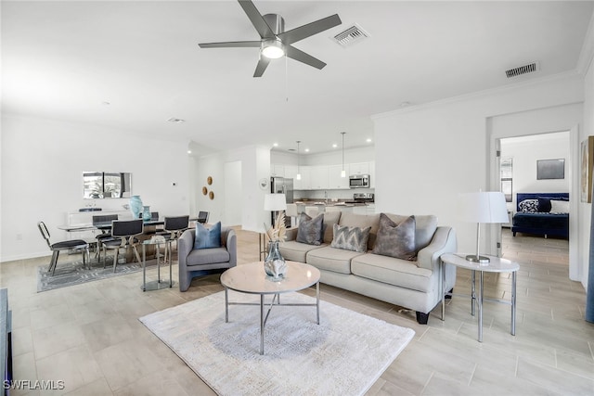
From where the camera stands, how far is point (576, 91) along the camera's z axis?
3484 millimetres

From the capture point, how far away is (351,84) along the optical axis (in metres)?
3.78

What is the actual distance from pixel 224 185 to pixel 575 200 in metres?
8.87

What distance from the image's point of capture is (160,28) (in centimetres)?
245

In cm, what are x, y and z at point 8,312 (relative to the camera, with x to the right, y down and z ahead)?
(-215, 85, 201)

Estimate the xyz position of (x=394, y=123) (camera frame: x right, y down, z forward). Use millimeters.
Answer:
(1855, -1407, 5105)

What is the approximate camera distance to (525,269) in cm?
414

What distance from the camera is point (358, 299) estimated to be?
3049 mm

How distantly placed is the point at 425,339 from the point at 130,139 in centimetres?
700

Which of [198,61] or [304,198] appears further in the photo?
[304,198]

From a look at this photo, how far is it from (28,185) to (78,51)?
3943 millimetres

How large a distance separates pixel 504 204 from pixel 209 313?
115 inches

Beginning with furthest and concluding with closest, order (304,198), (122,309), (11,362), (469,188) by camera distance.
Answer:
(304,198), (469,188), (122,309), (11,362)

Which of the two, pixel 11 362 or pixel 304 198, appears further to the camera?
pixel 304 198

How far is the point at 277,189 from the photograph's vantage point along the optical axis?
8.84m

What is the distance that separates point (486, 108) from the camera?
413cm

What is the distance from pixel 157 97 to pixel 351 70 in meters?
2.95

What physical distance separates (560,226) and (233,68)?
7.80 m

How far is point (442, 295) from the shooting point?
2.64 meters

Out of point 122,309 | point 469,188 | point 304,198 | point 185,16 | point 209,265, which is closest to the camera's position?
point 185,16

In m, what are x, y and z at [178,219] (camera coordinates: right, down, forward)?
(-2.15, 0.39, 4.90)

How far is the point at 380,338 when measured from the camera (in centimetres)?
222

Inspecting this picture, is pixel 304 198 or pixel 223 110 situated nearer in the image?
pixel 223 110
